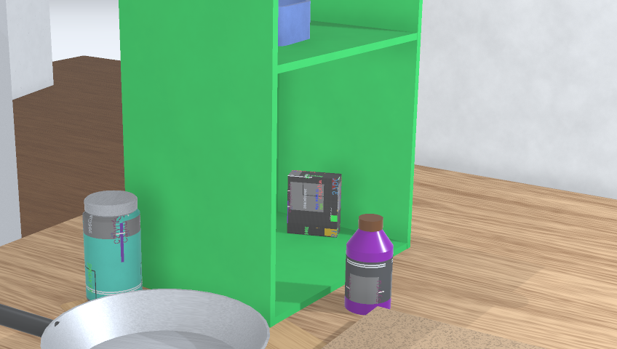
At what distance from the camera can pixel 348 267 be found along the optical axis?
1233mm

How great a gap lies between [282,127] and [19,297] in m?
0.476

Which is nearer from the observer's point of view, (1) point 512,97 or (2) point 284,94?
(2) point 284,94

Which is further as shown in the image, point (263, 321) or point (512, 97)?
point (512, 97)

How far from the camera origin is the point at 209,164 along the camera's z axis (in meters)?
1.192

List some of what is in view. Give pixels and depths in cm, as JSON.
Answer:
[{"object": "jar", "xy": [111, 243], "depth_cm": 120.7}, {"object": "bottle", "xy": [368, 267], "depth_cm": 121.7}]

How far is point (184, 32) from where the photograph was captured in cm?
116.7

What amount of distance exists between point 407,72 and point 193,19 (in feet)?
1.172

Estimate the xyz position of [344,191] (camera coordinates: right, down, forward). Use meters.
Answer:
(0.053, 0.025, 1.496)

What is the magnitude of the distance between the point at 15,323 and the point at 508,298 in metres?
0.606

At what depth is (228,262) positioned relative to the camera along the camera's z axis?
1210 mm

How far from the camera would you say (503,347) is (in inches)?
43.62

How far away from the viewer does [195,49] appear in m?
1.164

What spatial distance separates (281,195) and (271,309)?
1.298 ft

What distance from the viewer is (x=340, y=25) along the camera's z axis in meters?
1.415

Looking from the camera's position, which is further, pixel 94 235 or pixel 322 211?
pixel 322 211

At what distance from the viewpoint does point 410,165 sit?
55.90 inches

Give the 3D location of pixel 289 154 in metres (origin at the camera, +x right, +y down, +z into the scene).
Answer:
(-0.028, -0.030, 1.538)
